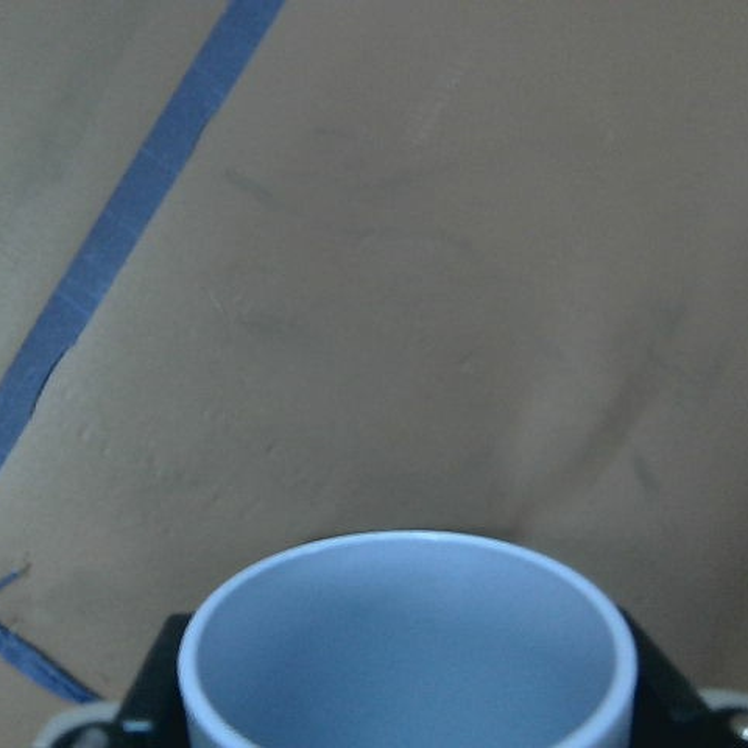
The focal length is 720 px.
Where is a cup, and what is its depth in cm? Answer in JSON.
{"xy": [413, 638], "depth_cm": 15.3}
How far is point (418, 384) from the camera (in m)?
0.165
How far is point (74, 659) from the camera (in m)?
0.172
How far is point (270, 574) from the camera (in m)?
0.154
